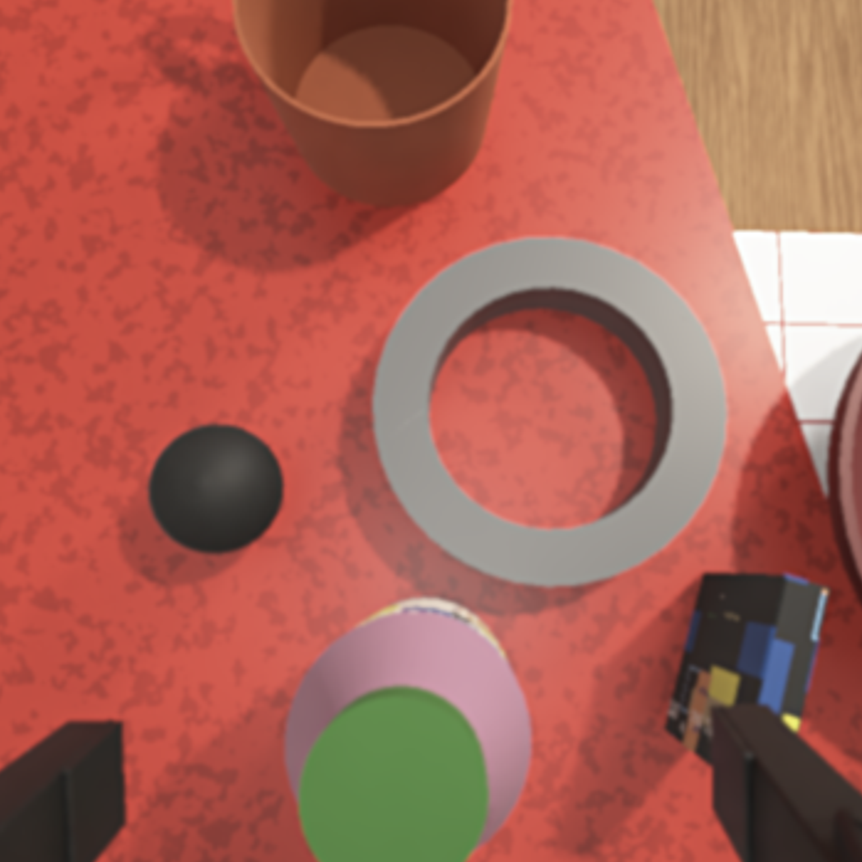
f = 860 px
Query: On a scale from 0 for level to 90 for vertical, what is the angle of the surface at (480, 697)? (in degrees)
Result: 66
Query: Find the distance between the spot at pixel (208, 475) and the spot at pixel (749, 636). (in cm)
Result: 15.3
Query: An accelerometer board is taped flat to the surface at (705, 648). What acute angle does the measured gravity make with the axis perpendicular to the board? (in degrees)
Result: 90
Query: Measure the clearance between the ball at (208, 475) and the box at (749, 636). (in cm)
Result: 13.4
